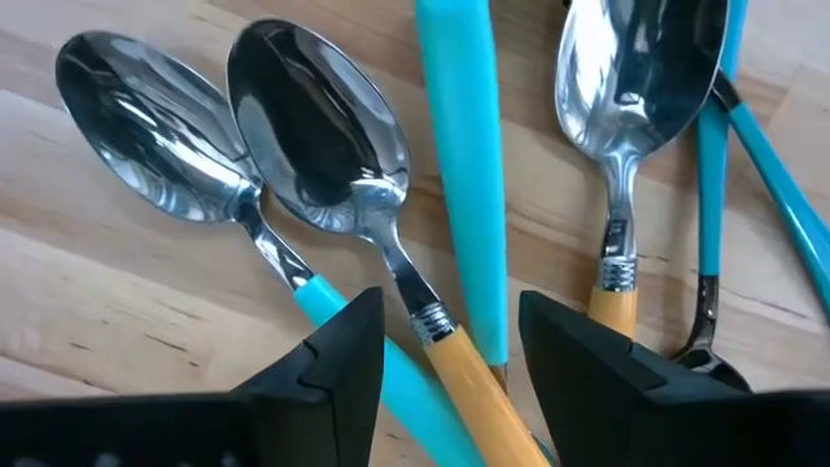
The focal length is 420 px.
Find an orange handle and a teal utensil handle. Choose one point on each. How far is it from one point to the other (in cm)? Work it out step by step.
Orange handle: pixel (506, 443), depth ~ 11.3 cm
Teal utensil handle: pixel (459, 134), depth ~ 10.0 cm
Offset in the image plane ~ 8.2 cm
Depth offset = 11.3 - 10.0 = 1.3 cm
Distance = sqrt(offset in the image plane**2 + depth offset**2) = sqrt(8.2**2 + 1.3**2) = 8.3 cm
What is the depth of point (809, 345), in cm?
13.3
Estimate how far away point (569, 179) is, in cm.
12.2
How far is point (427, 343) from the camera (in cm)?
11.9
